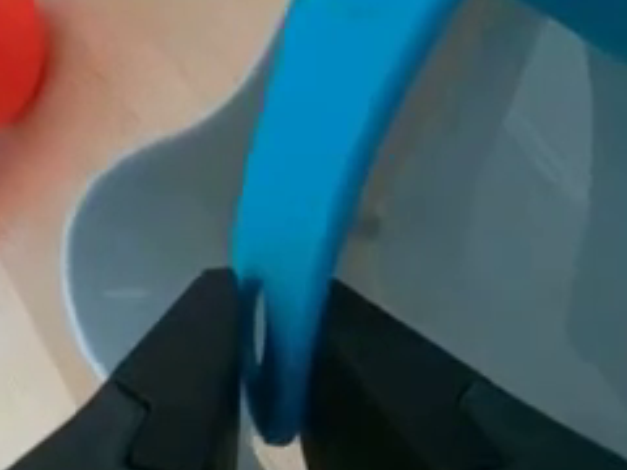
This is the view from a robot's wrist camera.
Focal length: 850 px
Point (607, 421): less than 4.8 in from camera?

no

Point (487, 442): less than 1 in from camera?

no

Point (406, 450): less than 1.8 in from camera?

no

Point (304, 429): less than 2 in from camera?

no

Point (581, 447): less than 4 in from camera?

yes

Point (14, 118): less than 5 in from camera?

no

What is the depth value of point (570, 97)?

6.9 in

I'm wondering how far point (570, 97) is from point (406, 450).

4.7 in

